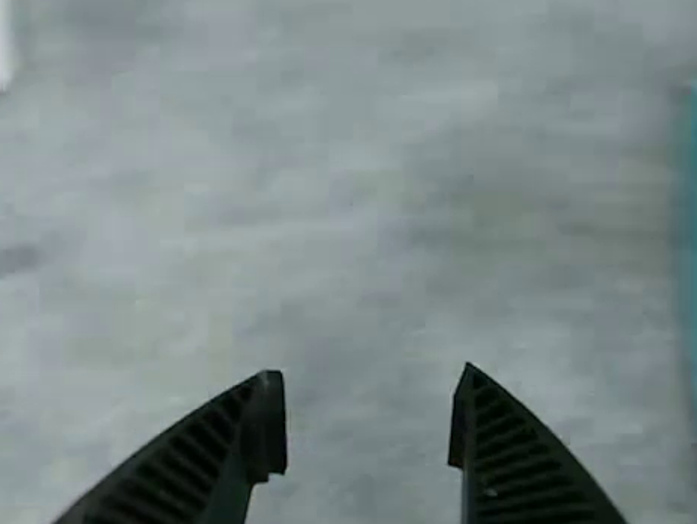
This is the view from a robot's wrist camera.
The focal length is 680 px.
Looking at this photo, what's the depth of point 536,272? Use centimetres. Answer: Roughly 17.6 cm from the viewpoint.
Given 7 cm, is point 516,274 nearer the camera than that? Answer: No.
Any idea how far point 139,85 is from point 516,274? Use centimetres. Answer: Estimated: 10.1 cm.
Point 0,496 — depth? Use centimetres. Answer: Point 0,496 sits about 19.6 cm away.
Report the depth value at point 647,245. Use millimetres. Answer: Estimated at 175 mm.
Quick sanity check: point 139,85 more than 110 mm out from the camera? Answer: Yes.
